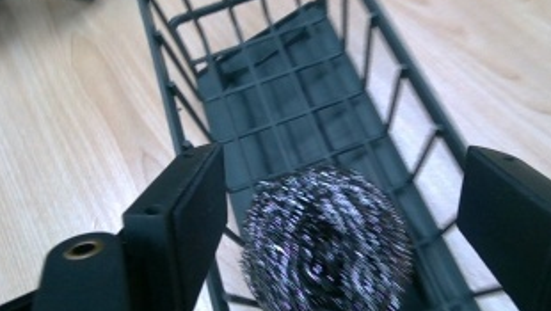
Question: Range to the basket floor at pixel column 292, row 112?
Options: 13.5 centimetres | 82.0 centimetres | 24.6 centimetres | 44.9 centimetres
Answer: 24.6 centimetres

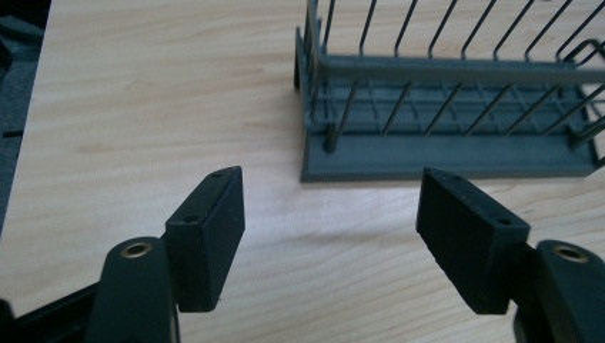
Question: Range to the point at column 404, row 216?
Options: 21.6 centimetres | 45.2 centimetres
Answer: 21.6 centimetres

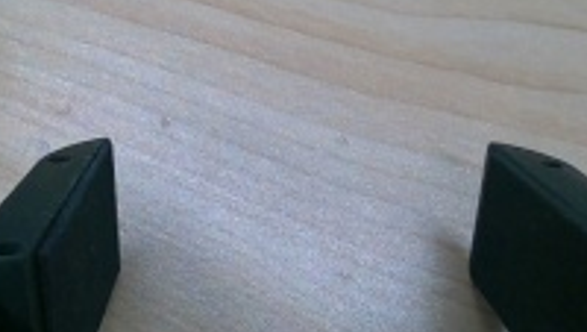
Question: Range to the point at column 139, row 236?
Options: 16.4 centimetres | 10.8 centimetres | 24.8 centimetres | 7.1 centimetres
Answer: 10.8 centimetres

